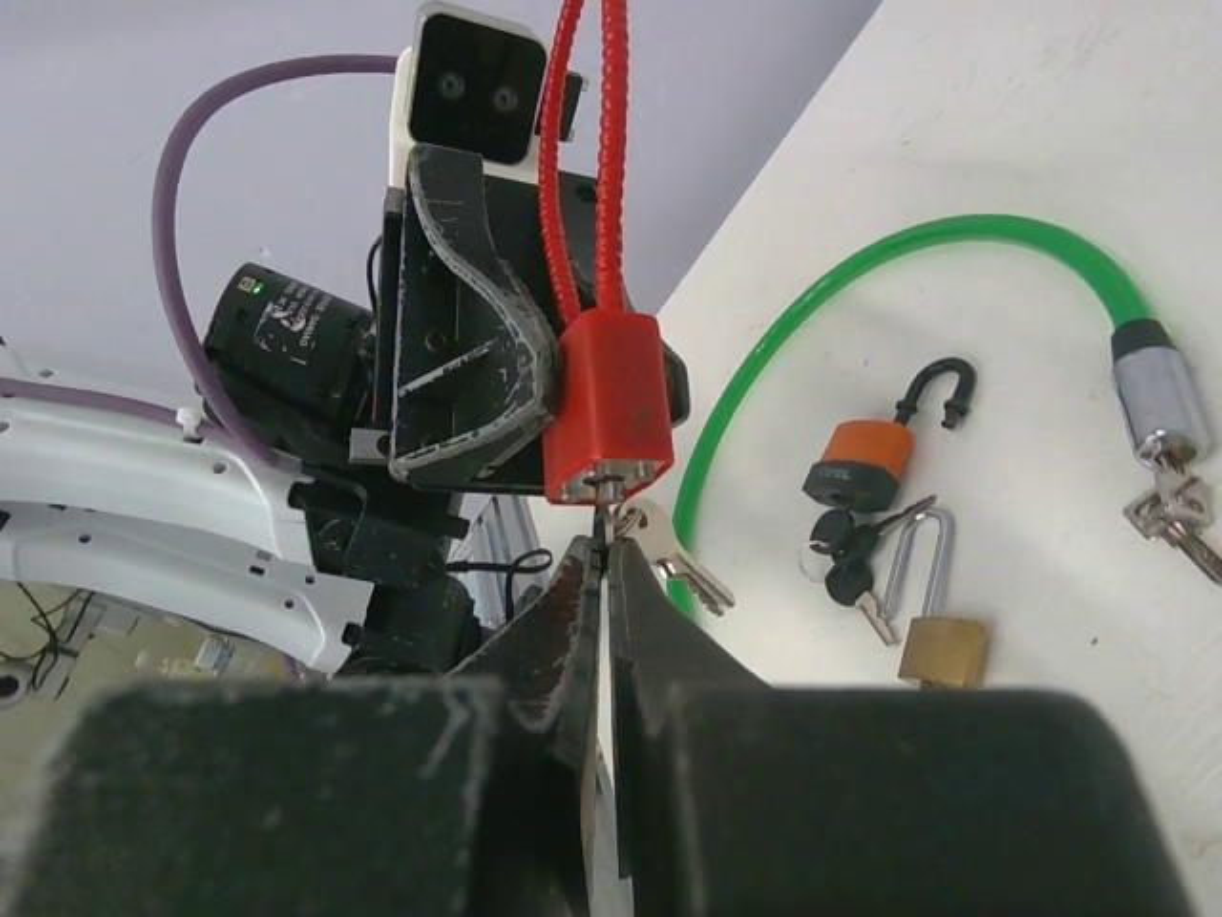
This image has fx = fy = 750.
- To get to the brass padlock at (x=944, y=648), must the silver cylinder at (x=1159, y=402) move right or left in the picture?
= left
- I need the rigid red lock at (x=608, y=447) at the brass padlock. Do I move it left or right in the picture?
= right
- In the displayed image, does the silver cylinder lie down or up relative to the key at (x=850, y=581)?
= up
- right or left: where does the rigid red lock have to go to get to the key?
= right
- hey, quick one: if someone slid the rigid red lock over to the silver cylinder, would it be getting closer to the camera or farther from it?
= farther
